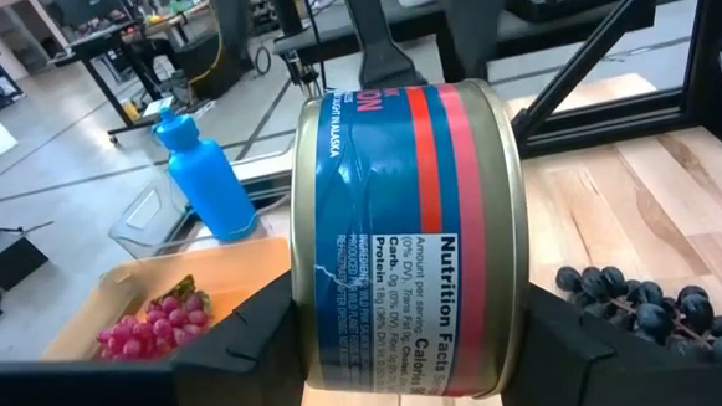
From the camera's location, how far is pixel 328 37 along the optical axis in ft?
2.803

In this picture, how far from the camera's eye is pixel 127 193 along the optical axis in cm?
313.2

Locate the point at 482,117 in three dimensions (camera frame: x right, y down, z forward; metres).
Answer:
(0.025, -0.018, 0.083)

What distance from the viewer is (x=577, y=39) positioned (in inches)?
29.04

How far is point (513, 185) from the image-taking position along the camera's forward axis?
0.249 feet

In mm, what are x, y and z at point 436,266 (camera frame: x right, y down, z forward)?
(14, 12, 75)

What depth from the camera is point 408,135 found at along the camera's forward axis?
81mm

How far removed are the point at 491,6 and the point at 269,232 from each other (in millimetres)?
499

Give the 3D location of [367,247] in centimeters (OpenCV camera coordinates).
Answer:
(0.1, 0.8, 7.6)

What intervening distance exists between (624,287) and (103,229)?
3142mm

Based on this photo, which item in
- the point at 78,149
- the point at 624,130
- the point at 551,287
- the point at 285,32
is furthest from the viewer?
the point at 78,149

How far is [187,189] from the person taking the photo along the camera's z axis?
528mm

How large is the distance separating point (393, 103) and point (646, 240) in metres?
0.398

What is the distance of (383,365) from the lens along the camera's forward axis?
8.2 cm

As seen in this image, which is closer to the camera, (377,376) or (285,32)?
(377,376)

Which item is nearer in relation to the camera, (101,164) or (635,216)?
(635,216)

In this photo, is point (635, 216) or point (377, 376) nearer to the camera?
point (377, 376)

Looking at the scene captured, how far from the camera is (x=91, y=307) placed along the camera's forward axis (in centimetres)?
46.8

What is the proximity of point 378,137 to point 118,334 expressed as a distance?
44.7 cm

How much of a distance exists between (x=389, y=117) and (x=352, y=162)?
1.4 cm

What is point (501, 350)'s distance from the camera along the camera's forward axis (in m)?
0.079

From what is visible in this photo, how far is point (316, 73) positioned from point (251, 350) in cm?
101.2

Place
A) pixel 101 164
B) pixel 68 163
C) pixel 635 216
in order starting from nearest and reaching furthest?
pixel 635 216 → pixel 101 164 → pixel 68 163
